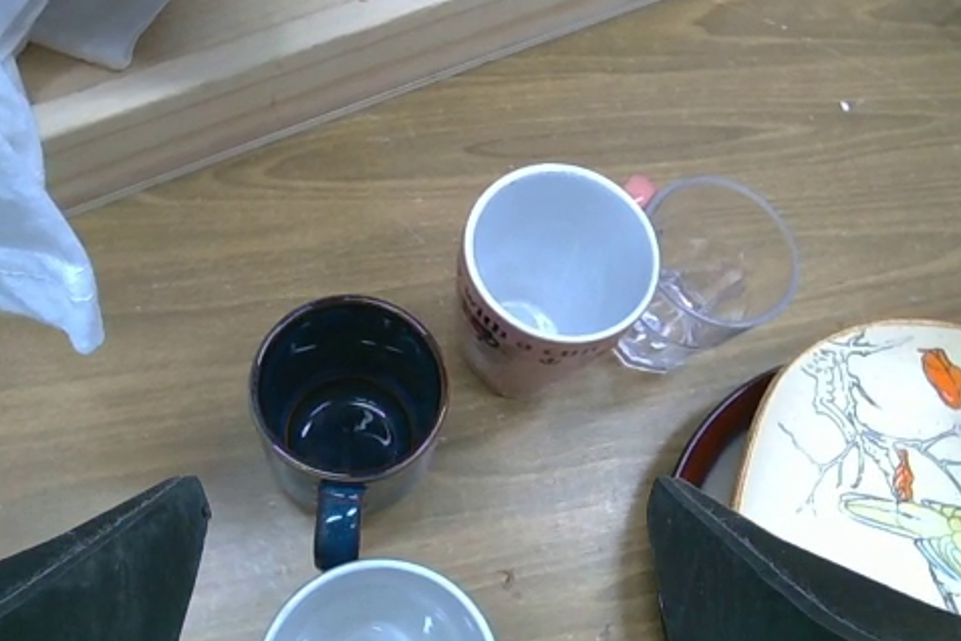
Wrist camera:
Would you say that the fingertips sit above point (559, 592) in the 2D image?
yes
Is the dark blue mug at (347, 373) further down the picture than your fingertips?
no
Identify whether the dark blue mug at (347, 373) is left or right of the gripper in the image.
left
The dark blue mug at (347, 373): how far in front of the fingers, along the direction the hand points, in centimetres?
12.1 centimetres
